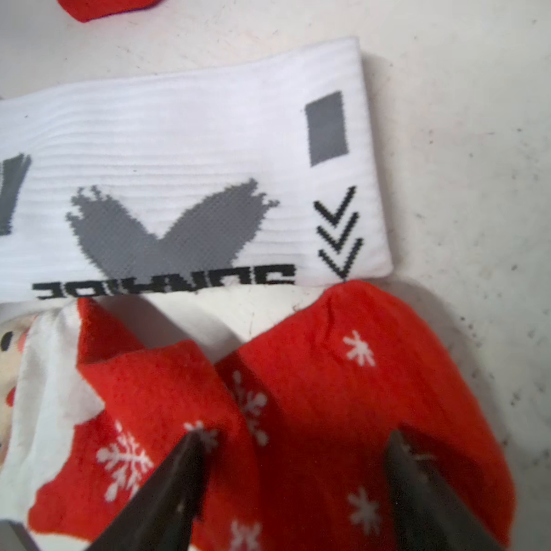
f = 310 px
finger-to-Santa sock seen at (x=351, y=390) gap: 26 mm
